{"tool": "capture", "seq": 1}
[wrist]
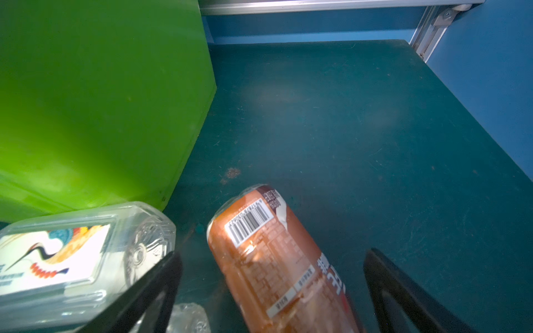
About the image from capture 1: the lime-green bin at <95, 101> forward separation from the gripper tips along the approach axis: 4.4 cm.
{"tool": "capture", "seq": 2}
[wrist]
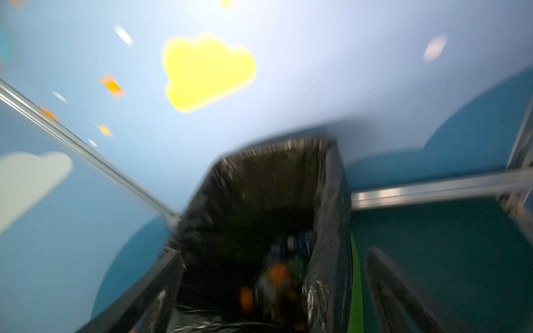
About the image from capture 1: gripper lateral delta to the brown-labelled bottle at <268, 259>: Right: 0.2 cm.
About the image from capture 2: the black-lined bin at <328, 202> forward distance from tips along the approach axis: 12.6 cm.
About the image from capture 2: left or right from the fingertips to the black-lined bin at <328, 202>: Right.
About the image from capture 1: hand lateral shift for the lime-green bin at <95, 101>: Left: 9.4 cm.
